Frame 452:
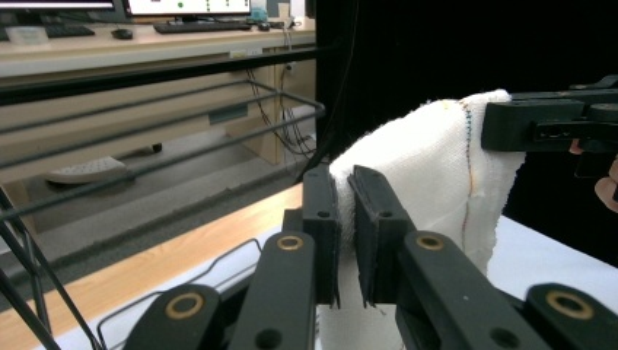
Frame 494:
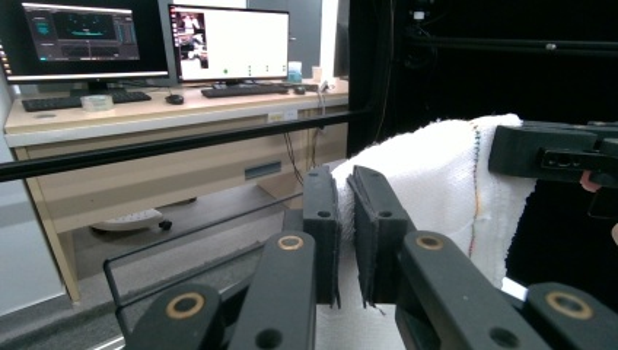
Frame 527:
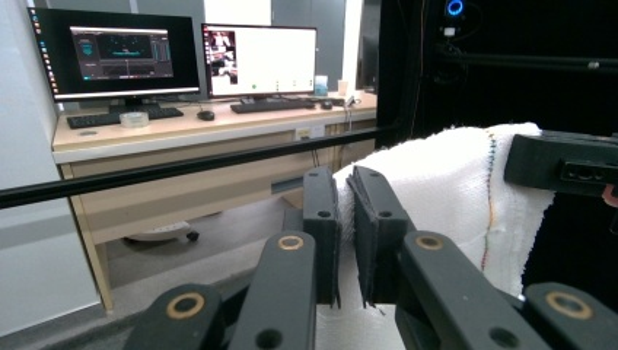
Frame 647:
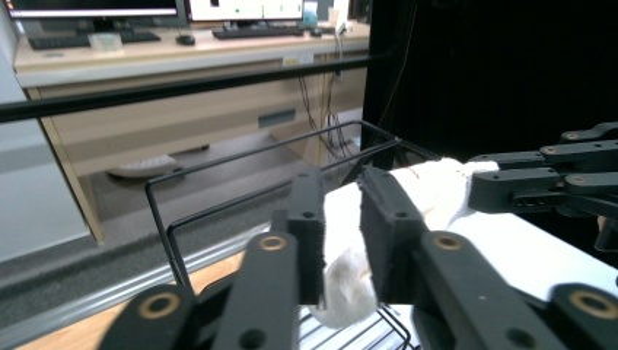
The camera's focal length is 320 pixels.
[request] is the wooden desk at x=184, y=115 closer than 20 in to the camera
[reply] no
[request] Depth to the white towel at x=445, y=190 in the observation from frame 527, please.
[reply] Around 5.4 in.
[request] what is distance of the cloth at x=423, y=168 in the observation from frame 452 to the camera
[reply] Looks like 5.1 in.
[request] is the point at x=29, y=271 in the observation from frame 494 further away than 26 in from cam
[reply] yes
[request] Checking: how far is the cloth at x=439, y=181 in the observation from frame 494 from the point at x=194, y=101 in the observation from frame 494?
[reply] Somewhere around 56.4 in.
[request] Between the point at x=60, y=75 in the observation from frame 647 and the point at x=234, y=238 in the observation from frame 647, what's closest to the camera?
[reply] The point at x=60, y=75 in the observation from frame 647.
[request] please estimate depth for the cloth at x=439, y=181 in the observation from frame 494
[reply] Depth: 5.4 in.
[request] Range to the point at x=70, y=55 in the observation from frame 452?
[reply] Approximately 40.5 in.
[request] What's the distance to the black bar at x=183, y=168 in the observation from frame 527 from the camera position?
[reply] Roughly 38.1 in.
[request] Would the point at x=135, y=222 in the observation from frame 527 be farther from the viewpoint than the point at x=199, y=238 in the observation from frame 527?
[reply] no
